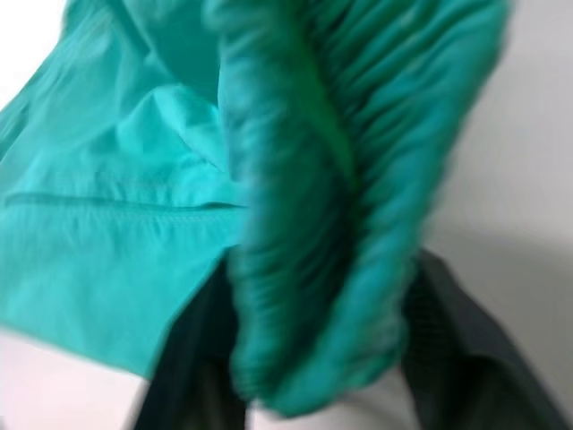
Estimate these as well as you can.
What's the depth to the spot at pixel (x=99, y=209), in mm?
146
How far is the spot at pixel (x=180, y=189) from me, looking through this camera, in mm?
130
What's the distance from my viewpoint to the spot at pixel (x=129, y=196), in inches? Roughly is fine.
6
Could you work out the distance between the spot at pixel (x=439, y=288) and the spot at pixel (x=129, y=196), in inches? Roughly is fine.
5
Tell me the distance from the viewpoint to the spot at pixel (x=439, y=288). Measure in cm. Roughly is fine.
7
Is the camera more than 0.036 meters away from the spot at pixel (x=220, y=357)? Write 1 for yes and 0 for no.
1
